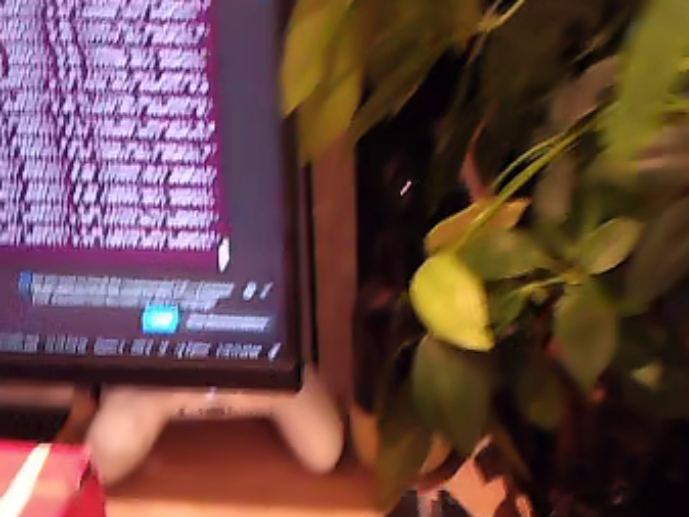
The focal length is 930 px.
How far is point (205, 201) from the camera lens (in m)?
0.437

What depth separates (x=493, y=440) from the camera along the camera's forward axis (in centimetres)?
48.1

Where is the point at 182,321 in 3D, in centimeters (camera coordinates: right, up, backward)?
(-7.8, -3.1, -45.7)

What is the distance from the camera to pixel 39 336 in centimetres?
46.8

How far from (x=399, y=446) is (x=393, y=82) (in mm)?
205

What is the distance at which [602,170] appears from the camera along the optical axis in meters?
0.388

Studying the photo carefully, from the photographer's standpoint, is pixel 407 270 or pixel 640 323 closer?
pixel 640 323

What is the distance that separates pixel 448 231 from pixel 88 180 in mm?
168

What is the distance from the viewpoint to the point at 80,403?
0.606 meters

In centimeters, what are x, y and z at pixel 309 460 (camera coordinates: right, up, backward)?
(-2.2, -12.8, -58.4)

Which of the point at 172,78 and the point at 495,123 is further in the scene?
the point at 495,123

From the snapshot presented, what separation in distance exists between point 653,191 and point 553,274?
2.25 inches

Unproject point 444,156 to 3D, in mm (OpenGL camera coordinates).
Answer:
(56, 57, -521)

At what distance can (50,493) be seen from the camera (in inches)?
15.48

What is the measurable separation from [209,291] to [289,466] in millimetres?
187

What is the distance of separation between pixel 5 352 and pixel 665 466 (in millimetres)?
363

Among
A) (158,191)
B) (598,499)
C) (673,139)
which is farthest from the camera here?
(598,499)

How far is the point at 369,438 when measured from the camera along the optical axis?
56.6cm

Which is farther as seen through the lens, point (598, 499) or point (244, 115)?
point (598, 499)

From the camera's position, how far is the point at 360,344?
0.565 metres

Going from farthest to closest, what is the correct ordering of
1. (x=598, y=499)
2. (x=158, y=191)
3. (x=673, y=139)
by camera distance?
(x=598, y=499)
(x=158, y=191)
(x=673, y=139)

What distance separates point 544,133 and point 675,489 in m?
0.235

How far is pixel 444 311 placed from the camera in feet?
1.419
